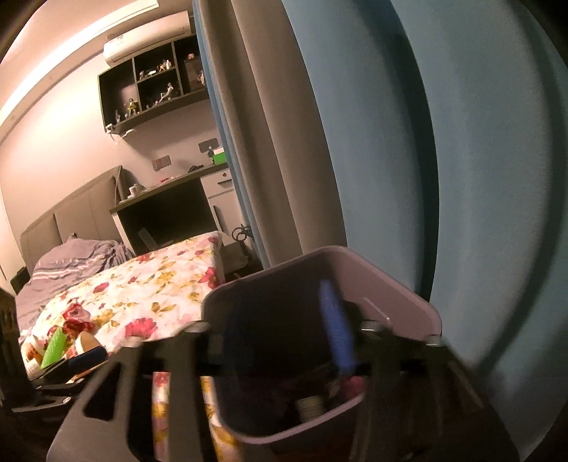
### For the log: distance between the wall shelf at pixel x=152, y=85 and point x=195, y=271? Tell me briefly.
approx 175.5 centimetres

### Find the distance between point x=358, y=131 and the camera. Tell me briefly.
20.1 centimetres or so.

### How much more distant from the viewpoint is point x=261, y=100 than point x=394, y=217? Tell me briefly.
Looks like 9.6 centimetres.

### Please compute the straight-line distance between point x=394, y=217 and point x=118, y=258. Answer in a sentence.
It's about 159.9 centimetres.

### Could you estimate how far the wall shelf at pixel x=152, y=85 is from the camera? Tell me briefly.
Around 125.9 centimetres.

